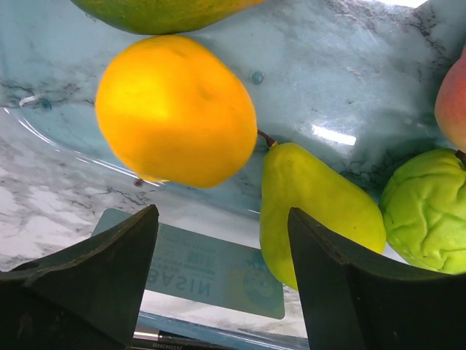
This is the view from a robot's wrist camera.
To get my fingers lined up with the orange-yellow fruit at pixel column 175, row 109, which way and how far do I move sideways? A rough figure will do.

Left 2 cm

With a tolerance of 4.8 cm, is the gripper pointed at the bumpy green fruit at pixel column 426, row 208?

No

What's the lateral misalignment of the yellow-green pear at pixel column 313, row 208 relative to the jaws? A rough figure will do.

Right 5 cm

Am I to the right of the tray at pixel column 349, row 80, meaning I should slide left?

No

